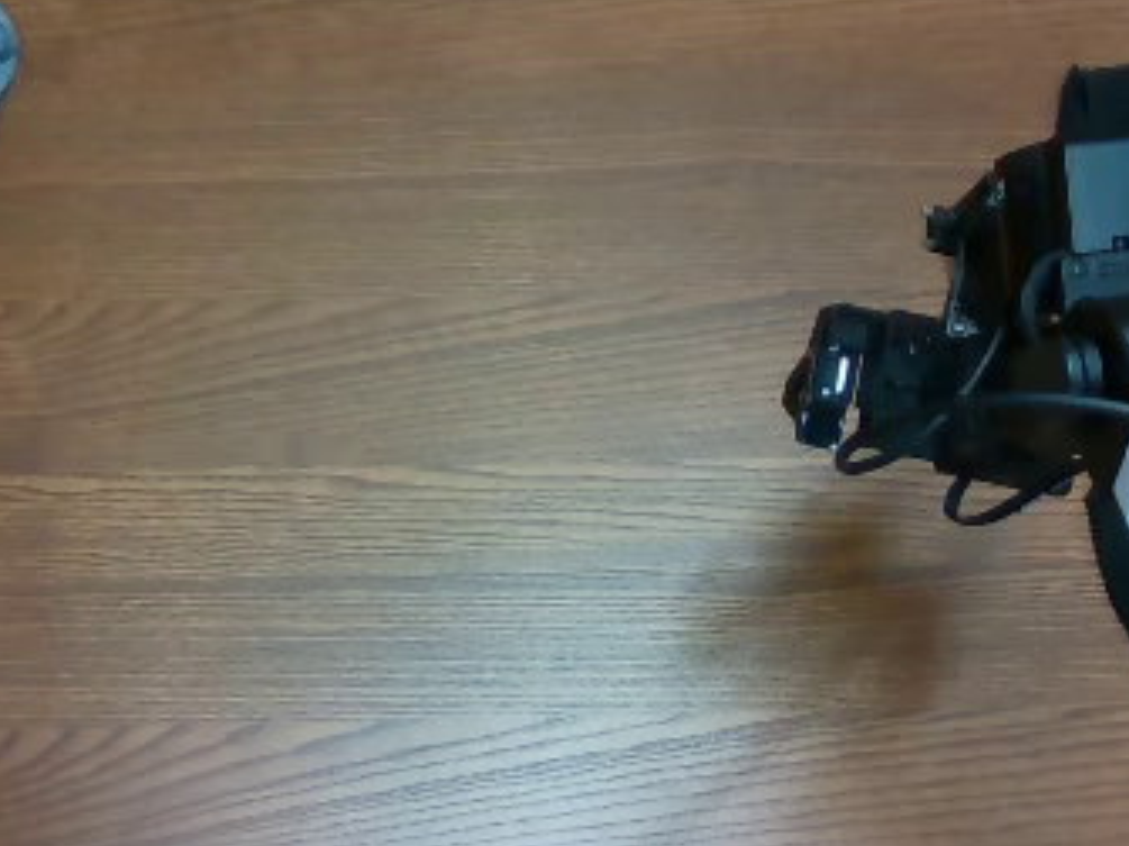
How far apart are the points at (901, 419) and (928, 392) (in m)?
0.017
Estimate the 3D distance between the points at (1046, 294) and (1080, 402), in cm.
9.4
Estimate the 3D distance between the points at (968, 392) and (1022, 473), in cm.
7.5
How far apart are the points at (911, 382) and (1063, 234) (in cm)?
11.9
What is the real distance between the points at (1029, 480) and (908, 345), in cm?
8.9
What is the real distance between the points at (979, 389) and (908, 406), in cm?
4.8
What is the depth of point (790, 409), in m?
0.783
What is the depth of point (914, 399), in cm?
71.0
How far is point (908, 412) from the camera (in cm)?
70.9
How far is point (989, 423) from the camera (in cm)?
66.3
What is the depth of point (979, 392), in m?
0.665
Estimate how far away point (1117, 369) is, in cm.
53.8
